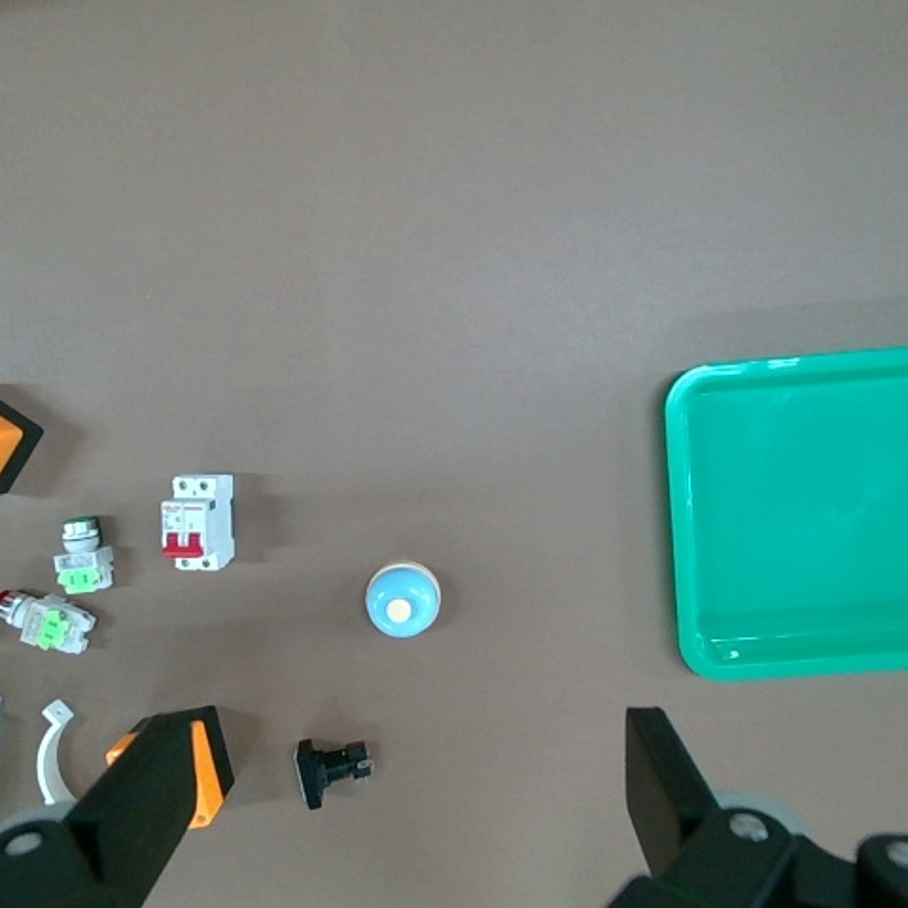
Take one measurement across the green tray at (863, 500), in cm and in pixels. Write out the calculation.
Actual size: about 26.2 cm
Edges: (859, 353), (881, 668)
Apparent size = sqrt((881 - 859)^2 + (668 - 353)^2) = 316 px
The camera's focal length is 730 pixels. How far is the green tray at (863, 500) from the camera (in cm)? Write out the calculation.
Distance = focal length * actual size / apparent size = 730 * 26.2 / 316 = 60.5 cm
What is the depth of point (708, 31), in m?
0.586
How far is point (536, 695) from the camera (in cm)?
64.6
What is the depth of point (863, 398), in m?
0.608
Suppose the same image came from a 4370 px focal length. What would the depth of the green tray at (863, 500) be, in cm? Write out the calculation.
Distance = focal length * actual size / apparent size = 4370 * 26.2 / 316 = 362.3 cm
